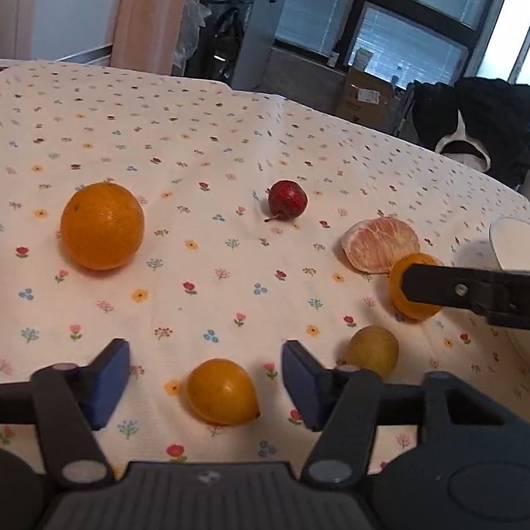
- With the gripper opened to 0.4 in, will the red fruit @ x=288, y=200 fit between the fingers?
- no
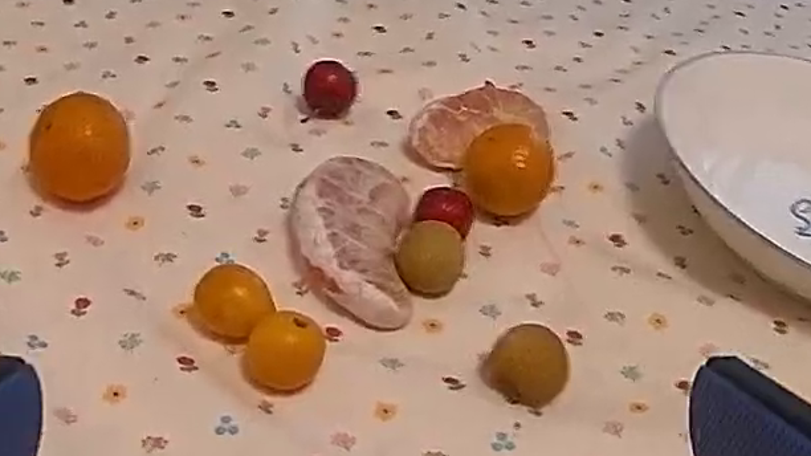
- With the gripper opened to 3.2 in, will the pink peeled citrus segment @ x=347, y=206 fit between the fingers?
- yes
